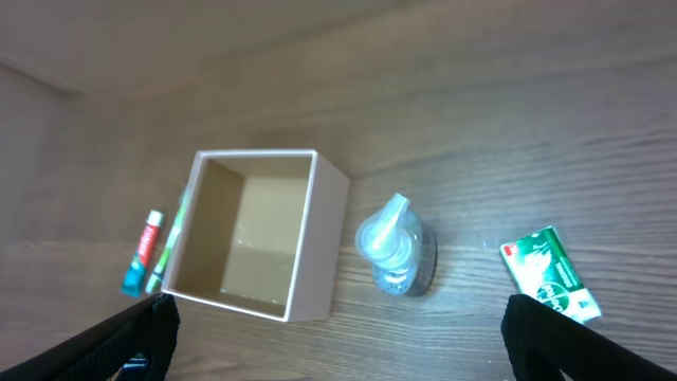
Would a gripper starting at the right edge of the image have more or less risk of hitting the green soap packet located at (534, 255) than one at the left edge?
more
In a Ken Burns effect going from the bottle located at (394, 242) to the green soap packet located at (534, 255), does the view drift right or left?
right
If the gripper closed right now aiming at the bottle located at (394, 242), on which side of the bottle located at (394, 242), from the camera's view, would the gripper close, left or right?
left
